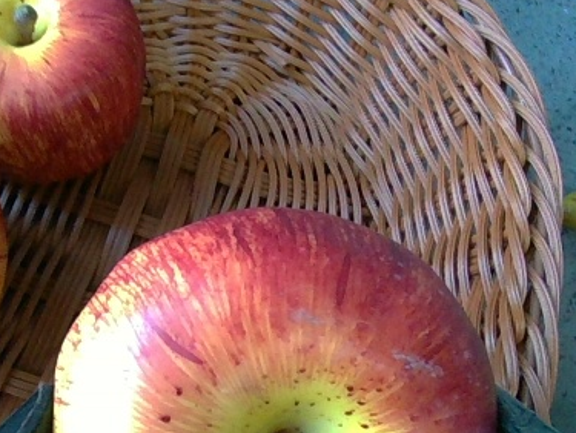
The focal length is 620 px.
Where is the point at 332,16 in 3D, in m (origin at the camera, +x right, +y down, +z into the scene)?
(0.016, -0.074, 0.238)

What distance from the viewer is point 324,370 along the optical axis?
0.080 meters

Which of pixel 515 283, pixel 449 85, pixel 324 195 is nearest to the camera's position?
pixel 515 283

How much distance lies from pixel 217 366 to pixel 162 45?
197 millimetres

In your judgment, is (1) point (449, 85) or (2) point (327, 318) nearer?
(2) point (327, 318)

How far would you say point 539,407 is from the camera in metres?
0.152

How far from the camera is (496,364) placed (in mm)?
161

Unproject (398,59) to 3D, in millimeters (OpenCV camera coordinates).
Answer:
(38, -54, 227)

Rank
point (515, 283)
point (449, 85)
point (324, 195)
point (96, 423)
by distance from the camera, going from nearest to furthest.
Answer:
point (96, 423), point (515, 283), point (449, 85), point (324, 195)

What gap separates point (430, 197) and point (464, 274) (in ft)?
0.112

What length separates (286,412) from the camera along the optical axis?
0.082m

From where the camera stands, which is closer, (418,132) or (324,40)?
(418,132)

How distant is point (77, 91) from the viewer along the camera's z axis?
0.533 ft

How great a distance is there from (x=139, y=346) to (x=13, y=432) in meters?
0.021

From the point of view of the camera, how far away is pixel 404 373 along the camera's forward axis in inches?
3.20

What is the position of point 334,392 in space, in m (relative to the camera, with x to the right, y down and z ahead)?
(0.006, 0.023, 0.081)

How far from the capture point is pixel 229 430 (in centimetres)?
7.6

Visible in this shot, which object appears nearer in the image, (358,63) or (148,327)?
(148,327)

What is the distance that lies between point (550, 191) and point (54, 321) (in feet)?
0.505

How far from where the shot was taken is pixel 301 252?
0.083 meters

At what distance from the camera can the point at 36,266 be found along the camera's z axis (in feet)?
0.646

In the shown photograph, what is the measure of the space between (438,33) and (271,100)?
6.7 centimetres
